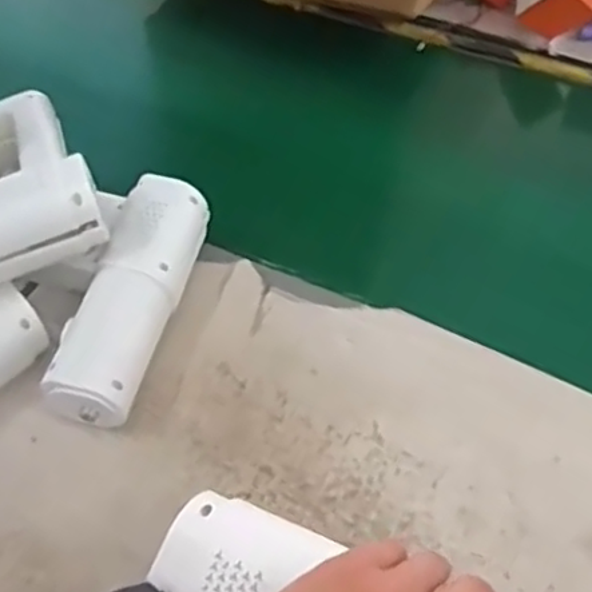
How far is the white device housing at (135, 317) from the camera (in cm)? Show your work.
Endpoints: (181, 180), (75, 420)
Actual size ~ 20.6 cm
Size in pixels = sqrt((181 - 75)**2 + (420 - 180)**2) = 262 px
Focal length ~ 790 px
Distance from the camera = focal length * actual size / size in pixels = 790 * 20.6 / 262 = 62.1 cm
